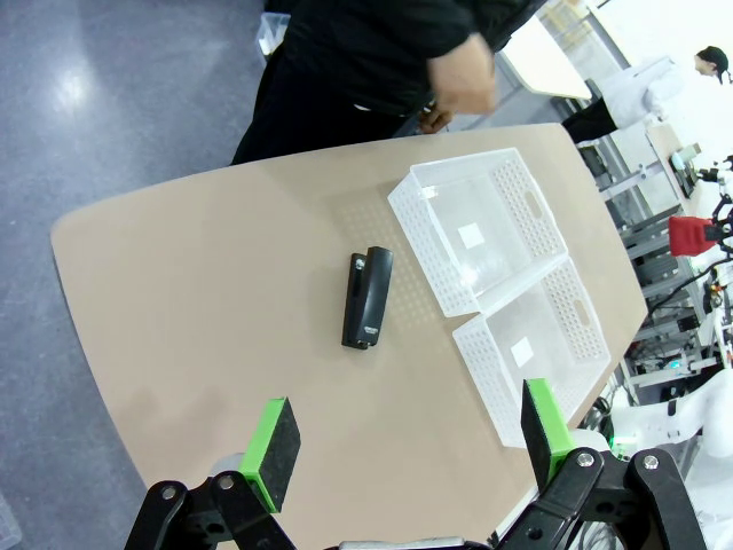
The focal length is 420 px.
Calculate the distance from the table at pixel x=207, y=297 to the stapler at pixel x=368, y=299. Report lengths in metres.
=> about 0.174 metres
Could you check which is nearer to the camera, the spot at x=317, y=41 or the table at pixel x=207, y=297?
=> the table at pixel x=207, y=297
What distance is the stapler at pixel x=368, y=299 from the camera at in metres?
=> about 0.461 metres
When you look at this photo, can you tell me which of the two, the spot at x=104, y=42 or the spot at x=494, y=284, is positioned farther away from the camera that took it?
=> the spot at x=104, y=42
